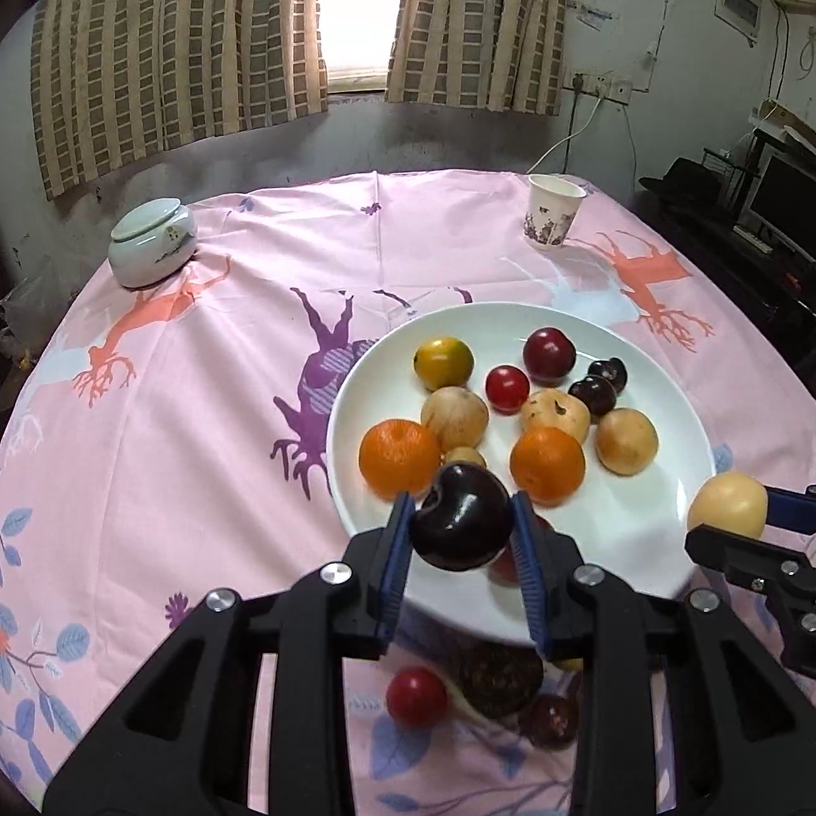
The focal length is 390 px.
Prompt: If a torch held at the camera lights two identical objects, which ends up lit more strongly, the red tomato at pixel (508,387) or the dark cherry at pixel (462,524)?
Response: the dark cherry

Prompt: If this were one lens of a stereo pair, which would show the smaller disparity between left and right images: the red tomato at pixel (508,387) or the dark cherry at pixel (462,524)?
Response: the red tomato

